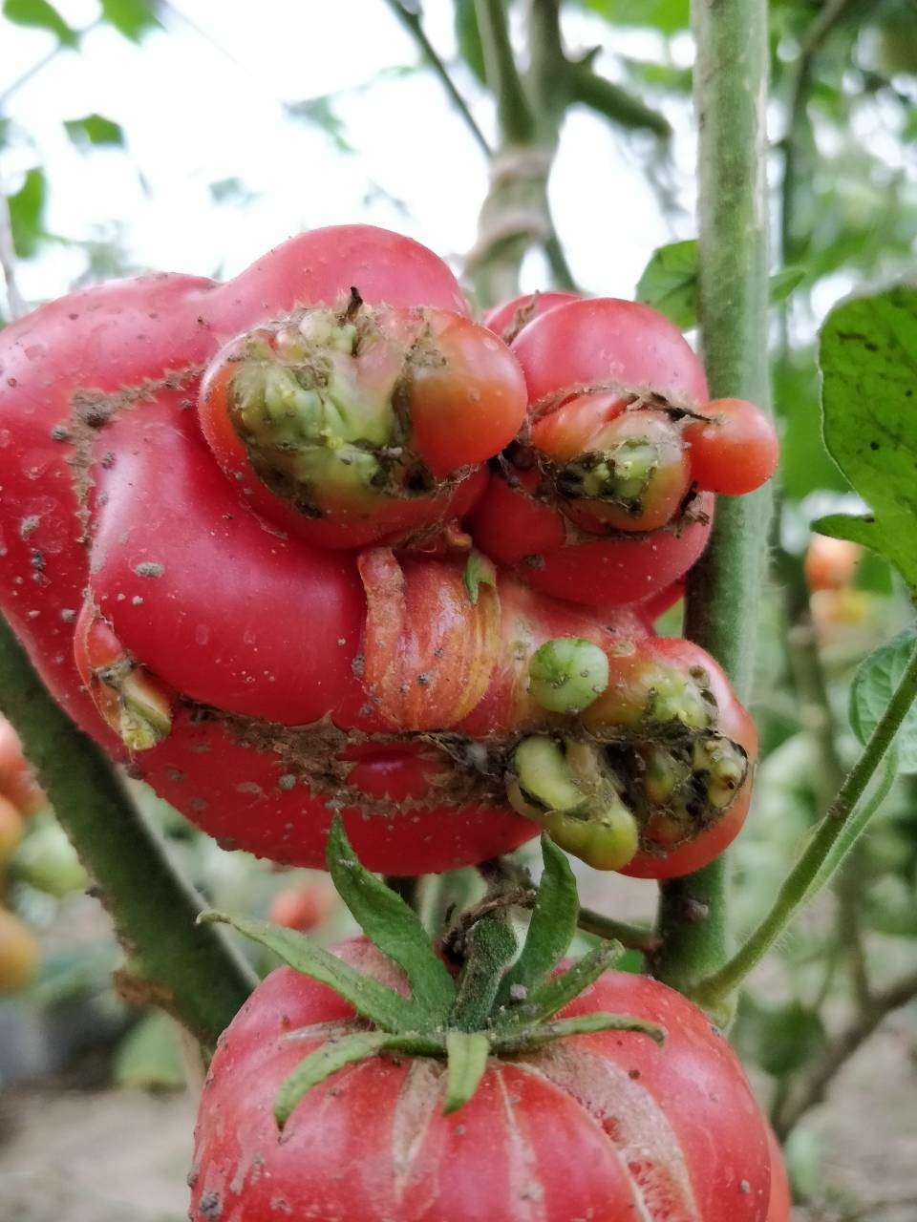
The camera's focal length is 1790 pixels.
Query: Camera distance of the green sepal at <332, 974> (cm)? Round it. Number only.
Result: 24
Query: So which is larger, the green sepal at <332, 974> or else the small red tomato at <488, 1144>?
Result: small red tomato
Query: what is distance of the small red tomato at <488, 1144> to the camera
Measure in cm. Round it. Number only.
Result: 22
